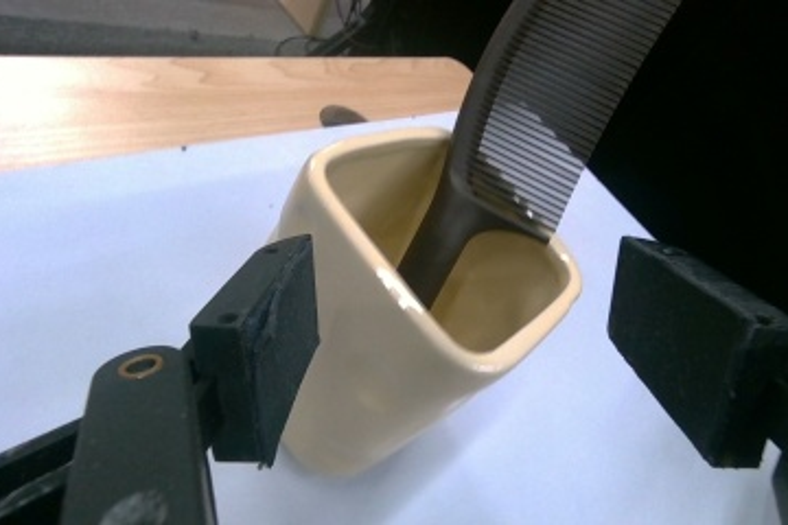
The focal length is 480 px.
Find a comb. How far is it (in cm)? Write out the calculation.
Location: (522, 121)
Endpoints: (462, 102), (583, 169)
Size in pixels = sqrt((583 - 462)**2 + (169 - 102)**2) = 138 px
True size ~ 4.7 cm
Distance from the camera = focal length * true size / size in pixels = 480 * 4.7 / 138 = 16.3 cm
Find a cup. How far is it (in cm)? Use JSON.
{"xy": [412, 329], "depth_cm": 12.0}
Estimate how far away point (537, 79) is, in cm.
15.3
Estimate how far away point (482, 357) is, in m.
0.12
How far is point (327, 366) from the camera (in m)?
0.15
